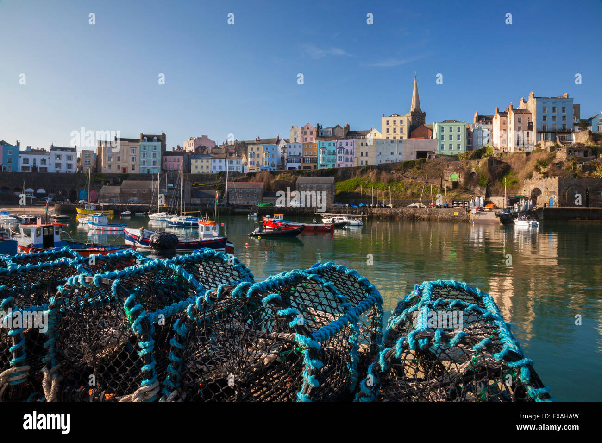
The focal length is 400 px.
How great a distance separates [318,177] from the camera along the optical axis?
2702 inches

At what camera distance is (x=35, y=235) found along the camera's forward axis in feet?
56.4

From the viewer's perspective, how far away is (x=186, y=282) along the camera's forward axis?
15.0ft

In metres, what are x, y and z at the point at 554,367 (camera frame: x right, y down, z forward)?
(4.74, 2.74, 7.58)

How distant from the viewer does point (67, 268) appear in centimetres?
488

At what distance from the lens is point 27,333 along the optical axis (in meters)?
4.37

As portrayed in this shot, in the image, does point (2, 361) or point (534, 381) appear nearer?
point (534, 381)

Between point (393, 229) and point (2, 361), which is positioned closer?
point (2, 361)

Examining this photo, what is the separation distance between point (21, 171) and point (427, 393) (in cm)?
9231

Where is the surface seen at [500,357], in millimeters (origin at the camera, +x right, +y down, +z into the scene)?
(1464, 1002, 2971)

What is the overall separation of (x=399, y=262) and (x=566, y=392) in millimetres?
13791

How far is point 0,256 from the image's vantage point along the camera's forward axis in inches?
216

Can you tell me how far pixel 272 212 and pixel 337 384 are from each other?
56342mm

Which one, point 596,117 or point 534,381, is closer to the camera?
point 534,381

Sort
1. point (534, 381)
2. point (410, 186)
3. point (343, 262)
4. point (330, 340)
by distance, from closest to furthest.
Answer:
point (534, 381) → point (330, 340) → point (343, 262) → point (410, 186)

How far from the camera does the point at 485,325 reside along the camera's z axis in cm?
418

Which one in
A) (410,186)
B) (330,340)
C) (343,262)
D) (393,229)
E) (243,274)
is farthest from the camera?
(410,186)

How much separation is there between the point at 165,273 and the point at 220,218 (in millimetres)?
51466

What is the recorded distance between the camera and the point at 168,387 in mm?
3588

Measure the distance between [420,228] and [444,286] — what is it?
39423 millimetres

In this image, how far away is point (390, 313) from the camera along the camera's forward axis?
35.1 feet

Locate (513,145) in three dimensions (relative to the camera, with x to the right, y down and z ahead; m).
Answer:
(36.36, -13.04, 69.25)

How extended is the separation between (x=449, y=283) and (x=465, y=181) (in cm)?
6500
